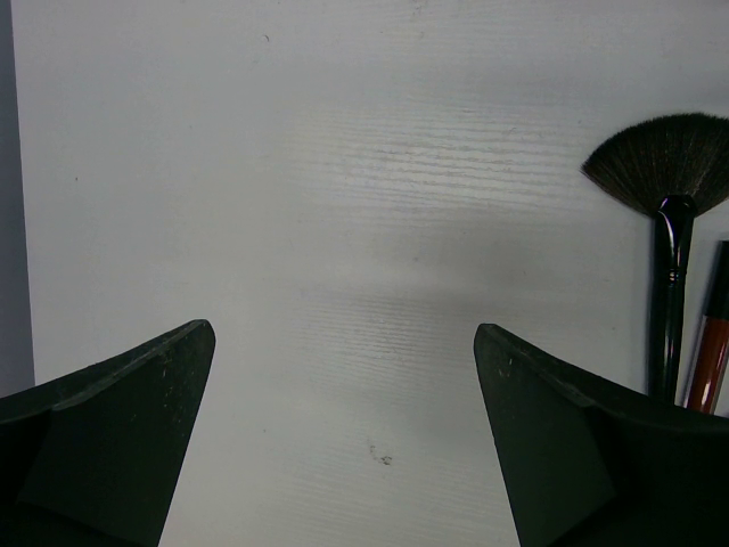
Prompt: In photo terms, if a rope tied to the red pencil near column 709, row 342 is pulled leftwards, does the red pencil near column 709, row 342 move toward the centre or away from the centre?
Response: toward the centre

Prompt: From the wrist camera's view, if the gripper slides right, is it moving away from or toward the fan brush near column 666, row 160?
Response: toward

